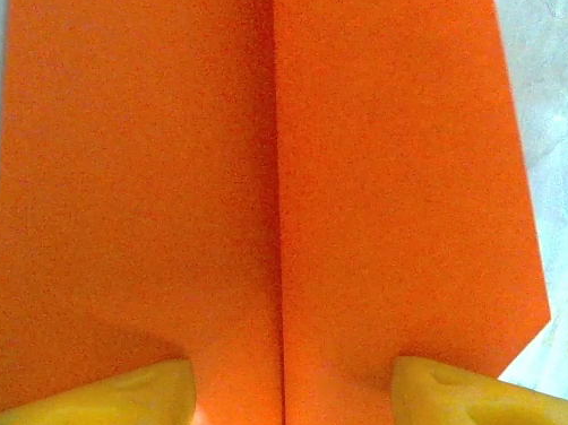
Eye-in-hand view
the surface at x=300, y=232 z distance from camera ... 9.5 centimeters
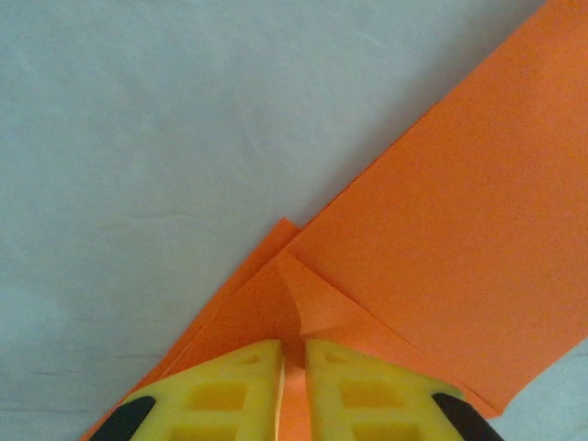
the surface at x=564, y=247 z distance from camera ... 9.9 centimeters
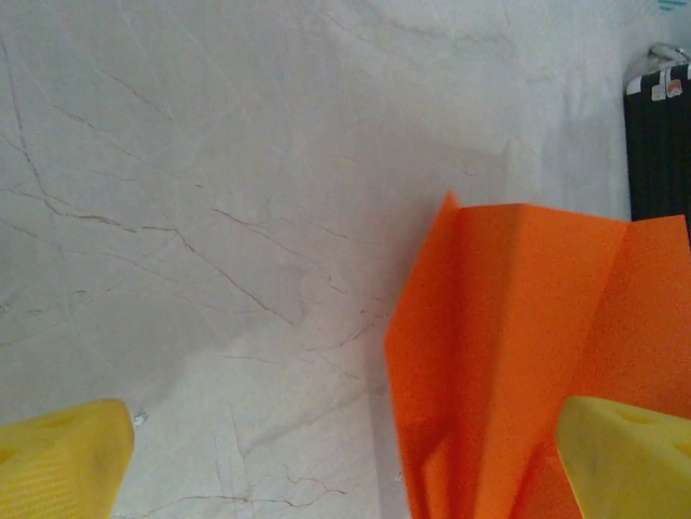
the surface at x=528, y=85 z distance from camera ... 29.4 centimeters
